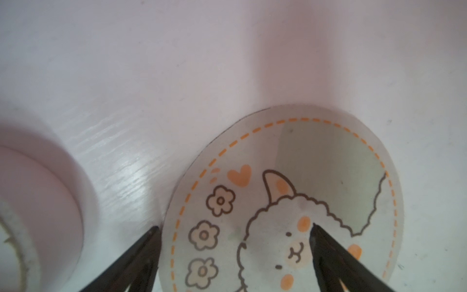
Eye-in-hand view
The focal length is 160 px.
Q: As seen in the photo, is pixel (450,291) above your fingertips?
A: no
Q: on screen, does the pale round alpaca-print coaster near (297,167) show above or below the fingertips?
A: above
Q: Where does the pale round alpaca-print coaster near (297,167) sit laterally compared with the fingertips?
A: 4.1 cm to the right
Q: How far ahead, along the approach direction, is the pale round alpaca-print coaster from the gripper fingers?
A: 2.4 cm
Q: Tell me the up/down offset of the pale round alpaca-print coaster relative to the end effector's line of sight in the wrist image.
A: 2.8 cm up
